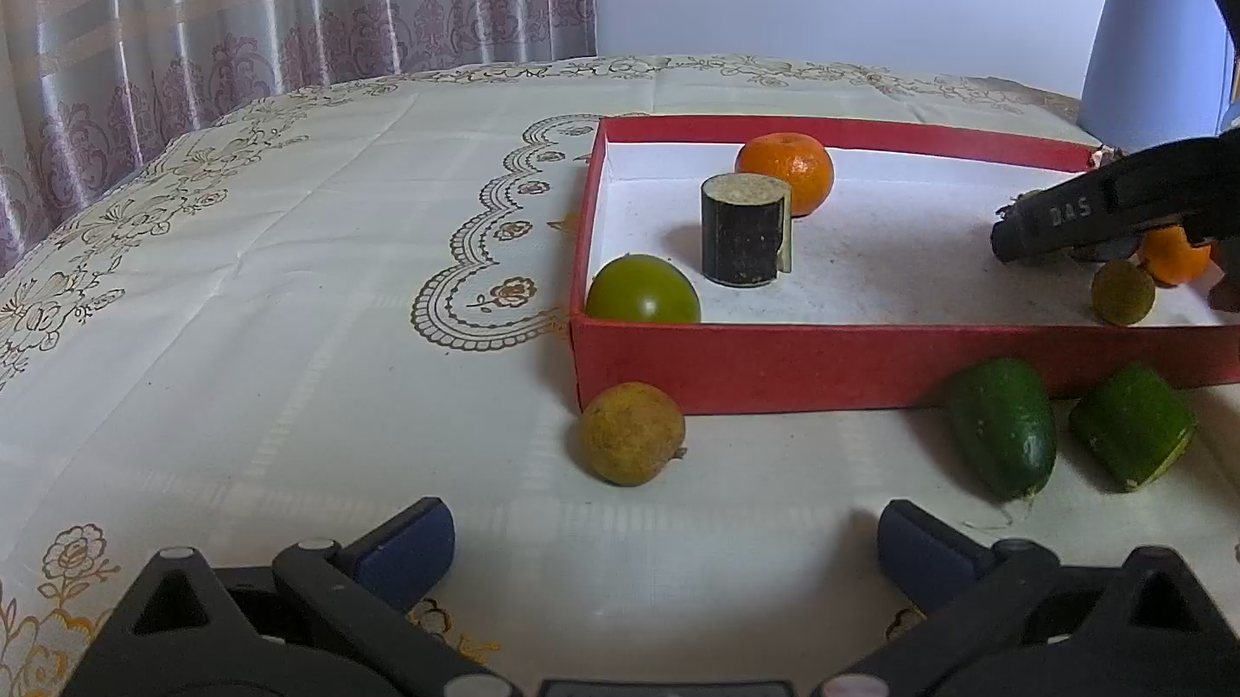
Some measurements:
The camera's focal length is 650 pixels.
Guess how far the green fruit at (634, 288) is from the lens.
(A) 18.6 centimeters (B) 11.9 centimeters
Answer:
A
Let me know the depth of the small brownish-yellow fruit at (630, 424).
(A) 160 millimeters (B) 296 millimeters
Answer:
A
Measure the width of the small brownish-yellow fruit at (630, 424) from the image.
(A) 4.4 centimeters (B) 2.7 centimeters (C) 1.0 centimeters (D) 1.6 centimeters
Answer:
B
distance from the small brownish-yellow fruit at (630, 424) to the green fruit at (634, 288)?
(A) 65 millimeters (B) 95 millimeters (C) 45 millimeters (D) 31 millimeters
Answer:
C
